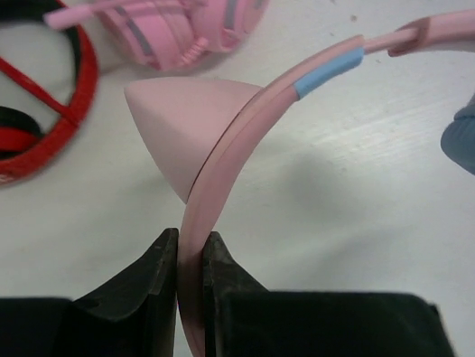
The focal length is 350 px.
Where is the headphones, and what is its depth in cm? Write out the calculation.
Position in the image: (169, 23)
Edge pixels: (48, 24), (256, 24)
Size in pixels = 256 − 48 = 208 px
True size ≈ 16.6 cm
Depth = focal length × true size ÷ size in pixels = 350 × 16.6 ÷ 208 = 27.9 cm
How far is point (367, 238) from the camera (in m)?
0.33
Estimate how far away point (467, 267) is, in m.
0.32
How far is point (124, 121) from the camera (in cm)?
35.1
